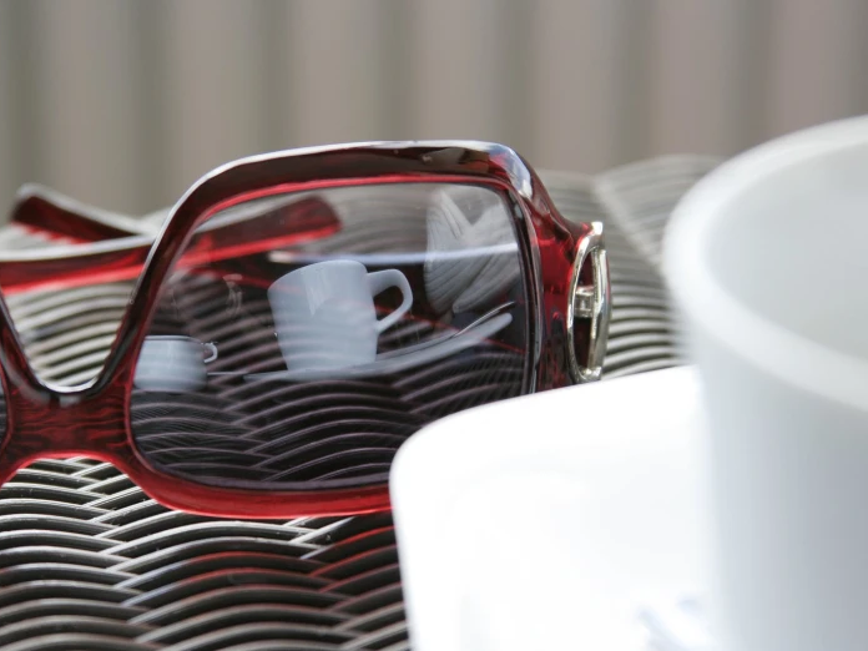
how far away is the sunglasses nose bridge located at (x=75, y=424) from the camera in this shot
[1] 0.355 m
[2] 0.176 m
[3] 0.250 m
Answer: [3] 0.250 m
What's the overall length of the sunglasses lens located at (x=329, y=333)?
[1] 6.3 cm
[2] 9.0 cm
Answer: [1] 6.3 cm
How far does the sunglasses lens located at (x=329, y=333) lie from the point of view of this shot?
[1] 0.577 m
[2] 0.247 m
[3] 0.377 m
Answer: [2] 0.247 m
